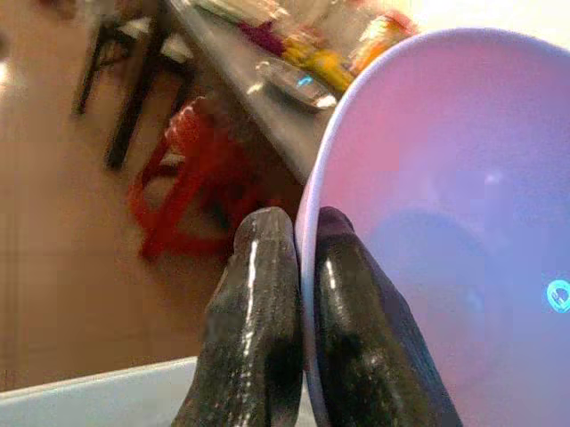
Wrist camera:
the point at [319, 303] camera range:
66 millimeters
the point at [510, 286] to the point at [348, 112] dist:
101 millimeters
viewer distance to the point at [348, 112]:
94 millimeters
